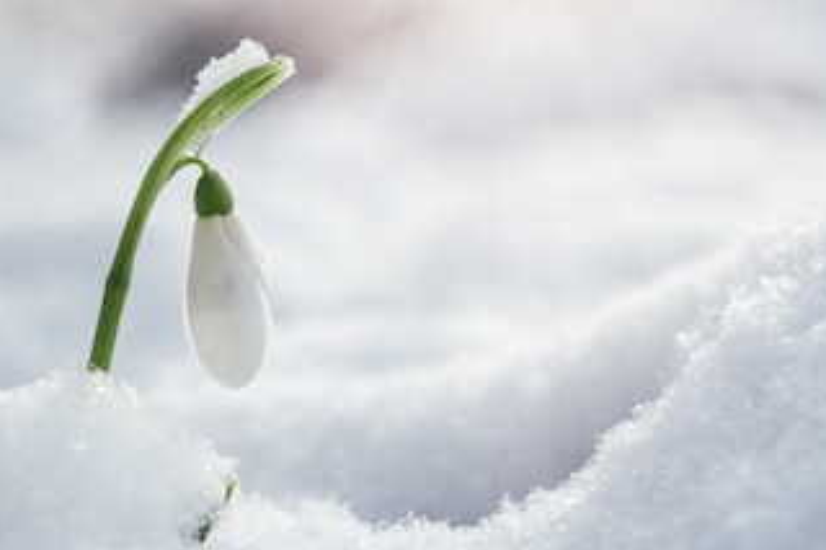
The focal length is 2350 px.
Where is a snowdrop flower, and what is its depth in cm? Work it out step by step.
Pixel: (225, 290)
Endpoints: (207, 166), (236, 388)
Span in the image = sqrt((236 - 207)**2 + (388 - 166)**2) = 224 px
Actual span ~ 2.5 cm
Depth = focal length * actual span / span in the image = 2350 * 2.5 / 224 = 26.2 cm
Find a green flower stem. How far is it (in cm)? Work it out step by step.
Pixel: (161, 176)
Endpoints: (89, 365), (274, 58)
Span in the image = sqrt((274 - 89)**2 + (365 - 58)**2) = 358 px
Actual span ~ 4.0 cm
Depth = focal length * actual span / span in the image = 2350 * 4.0 / 358 = 26.3 cm
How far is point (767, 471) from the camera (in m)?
0.225
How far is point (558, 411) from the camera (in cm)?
28.7
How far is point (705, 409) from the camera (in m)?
0.242
